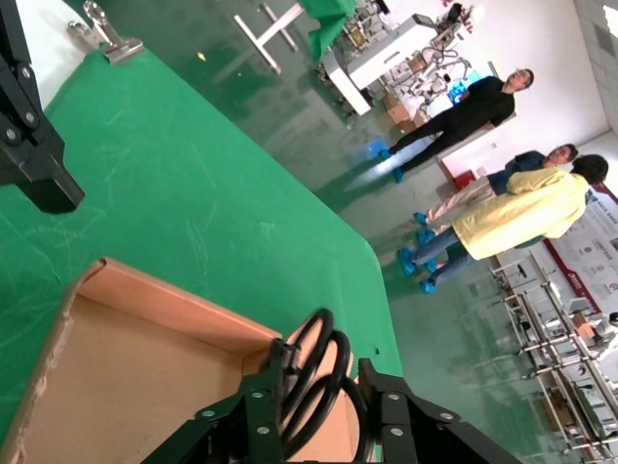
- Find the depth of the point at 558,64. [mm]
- About 5314 millimeters.
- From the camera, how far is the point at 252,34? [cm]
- About 320.2 centimeters.
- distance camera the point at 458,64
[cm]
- About 517.4 centimeters.
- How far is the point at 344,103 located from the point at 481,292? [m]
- About 2.969 meters.
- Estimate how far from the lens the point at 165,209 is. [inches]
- About 15.8 inches.
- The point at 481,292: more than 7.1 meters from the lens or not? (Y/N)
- N.
